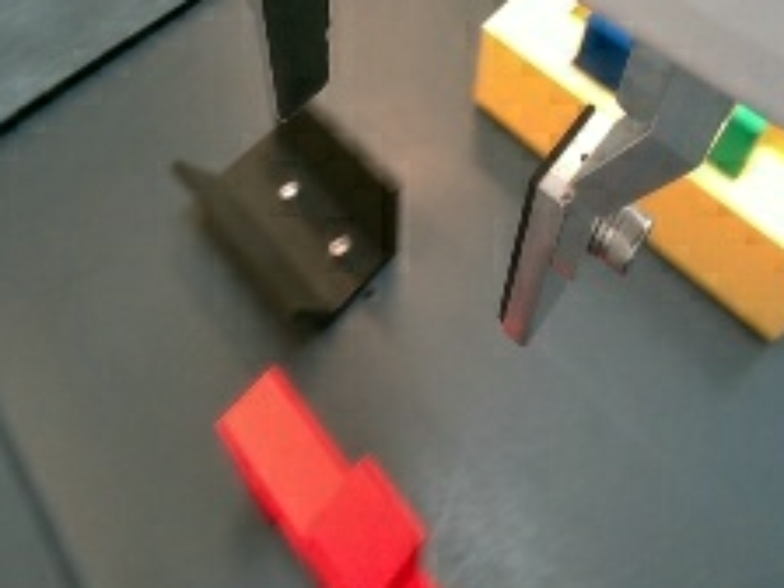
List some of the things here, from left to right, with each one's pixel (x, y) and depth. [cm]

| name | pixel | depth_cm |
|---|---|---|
| red plastic block | [285, 456] | 23.2 |
| black metal bracket | [302, 211] | 36.8 |

